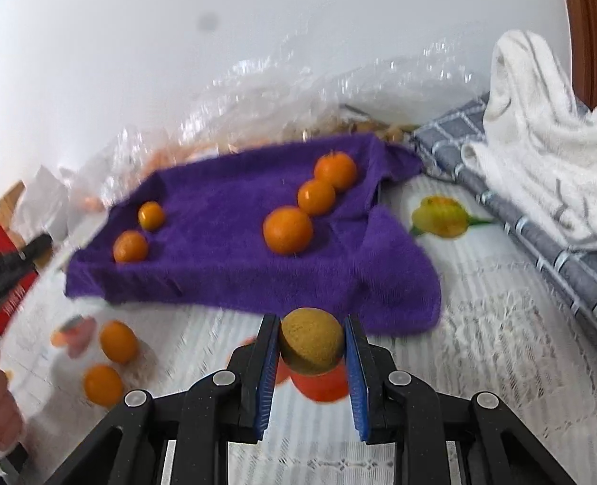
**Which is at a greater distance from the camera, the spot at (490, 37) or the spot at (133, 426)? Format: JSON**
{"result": "spot at (490, 37)"}

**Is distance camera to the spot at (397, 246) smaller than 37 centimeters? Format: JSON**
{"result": true}

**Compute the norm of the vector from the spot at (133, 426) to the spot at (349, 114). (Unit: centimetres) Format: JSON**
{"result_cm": 37.4}

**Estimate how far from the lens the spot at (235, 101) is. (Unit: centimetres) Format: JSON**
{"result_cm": 38.6}

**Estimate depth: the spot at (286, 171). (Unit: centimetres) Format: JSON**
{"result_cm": 34.4}

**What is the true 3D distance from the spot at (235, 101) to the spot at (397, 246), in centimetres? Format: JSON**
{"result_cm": 33.9}

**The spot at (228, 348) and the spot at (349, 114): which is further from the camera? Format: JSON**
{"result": "spot at (349, 114)"}

